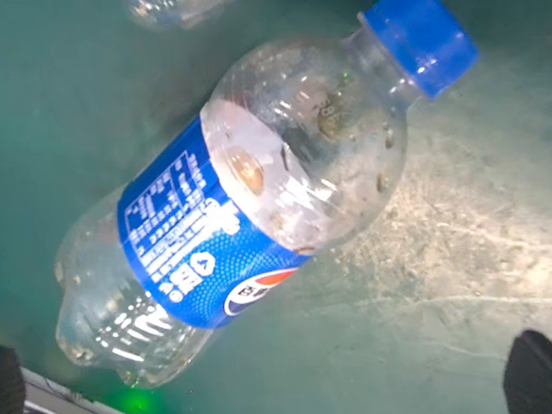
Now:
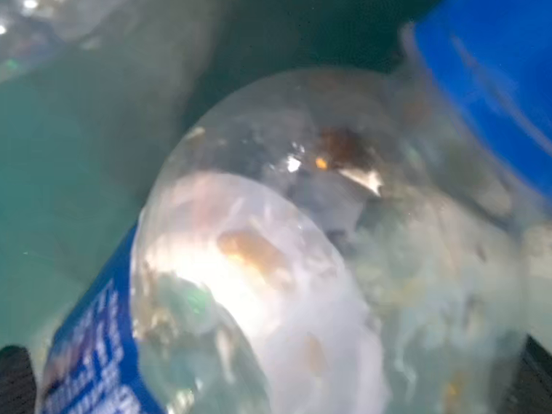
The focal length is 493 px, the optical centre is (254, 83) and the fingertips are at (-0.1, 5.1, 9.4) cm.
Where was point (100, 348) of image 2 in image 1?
[183, 187]
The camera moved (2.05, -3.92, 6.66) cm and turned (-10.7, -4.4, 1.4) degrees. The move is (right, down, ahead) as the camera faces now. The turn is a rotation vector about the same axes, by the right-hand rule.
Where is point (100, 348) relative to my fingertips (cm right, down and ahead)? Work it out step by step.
In image 1: (183, 187)
Lens distortion: small
Corrected for the turn = (183, 187) rotated by (10.7, 4.4, -1.4) degrees = (224, 94)
Parallax in y = 94 - 348 = -254 px
Pixels from centre = 94 - 83 = 11 px
Depth = (focal length * move down - pixels from centre * move ahead) / parallax = (493 * (-3.92) - 11 * 6.66) / (-254) = (-1932.56 - 73.26) / (-254) = -2005.82 / (-254) = 7.9 cm
Right of the camera ~ -2.5 cm
Down from the camera ~ 3.9 cm
From the fingertips = (right, down, depth) - fingertips = (-2.5, 3.9, 7.9) - (-0.1, 5.1, 9.4) = (-2.4, -1.2, -1.5) cm
If I closed now, would that point be between the fingertips? maybe
